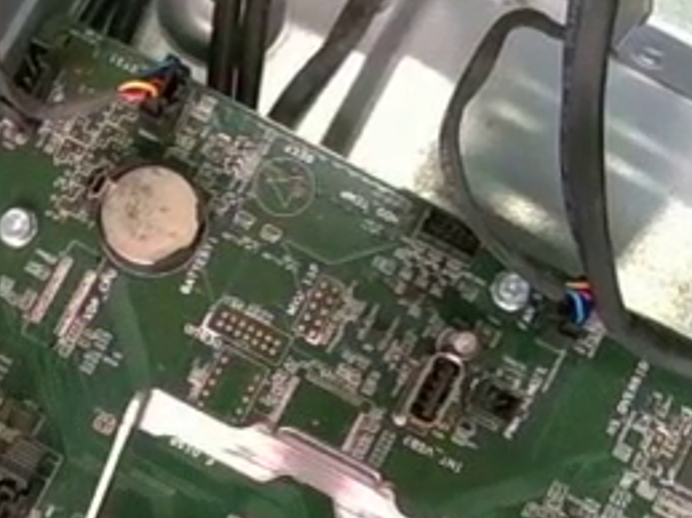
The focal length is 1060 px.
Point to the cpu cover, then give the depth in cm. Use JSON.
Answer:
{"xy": [311, 484], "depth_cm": 20.6}

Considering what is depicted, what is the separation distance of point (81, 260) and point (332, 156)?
0.06 meters

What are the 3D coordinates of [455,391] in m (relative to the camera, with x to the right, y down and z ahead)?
(0.020, 0.025, 0.199)

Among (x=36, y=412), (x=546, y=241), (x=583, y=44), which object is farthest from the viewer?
(x=546, y=241)

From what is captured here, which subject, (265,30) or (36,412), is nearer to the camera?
(36,412)

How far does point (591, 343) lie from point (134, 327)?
0.302 ft

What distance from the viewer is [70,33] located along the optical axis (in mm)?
222

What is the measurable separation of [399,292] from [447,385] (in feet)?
0.08

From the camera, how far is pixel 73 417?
0.21m

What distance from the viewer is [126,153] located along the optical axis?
0.22 meters

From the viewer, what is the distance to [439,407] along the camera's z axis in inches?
7.83

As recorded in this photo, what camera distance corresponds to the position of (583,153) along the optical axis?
16.5cm

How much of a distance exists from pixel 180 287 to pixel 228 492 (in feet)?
0.14

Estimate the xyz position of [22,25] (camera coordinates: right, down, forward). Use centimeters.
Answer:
(-6.5, -4.7, 21.4)

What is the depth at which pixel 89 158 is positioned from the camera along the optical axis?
0.709 feet

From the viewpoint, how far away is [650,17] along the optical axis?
0.470ft

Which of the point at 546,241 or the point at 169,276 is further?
the point at 546,241

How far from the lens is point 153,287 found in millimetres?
212
